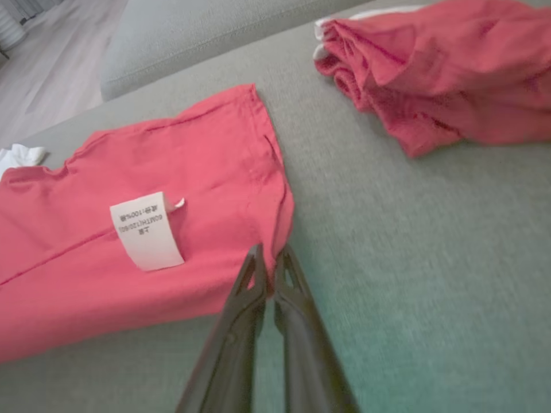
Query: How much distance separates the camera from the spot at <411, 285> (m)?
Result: Estimated at 0.143 meters.
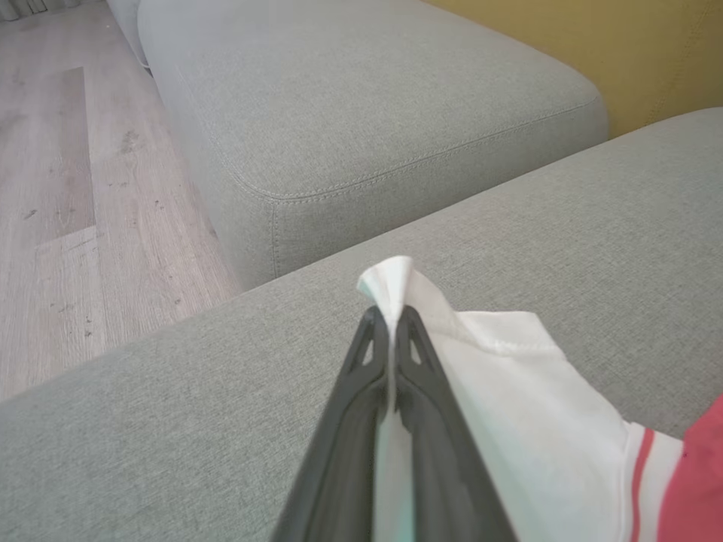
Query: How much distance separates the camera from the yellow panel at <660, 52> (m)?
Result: Estimated at 0.483 meters.
